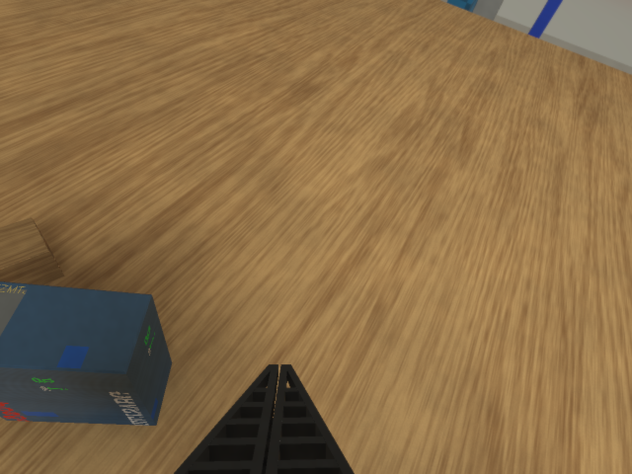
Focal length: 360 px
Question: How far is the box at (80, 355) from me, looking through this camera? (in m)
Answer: 0.128 meters.

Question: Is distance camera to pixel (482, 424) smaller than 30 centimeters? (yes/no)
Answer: Yes.

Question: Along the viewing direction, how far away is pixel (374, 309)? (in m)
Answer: 0.255 meters.

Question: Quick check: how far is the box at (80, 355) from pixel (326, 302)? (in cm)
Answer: 15.3 centimeters.

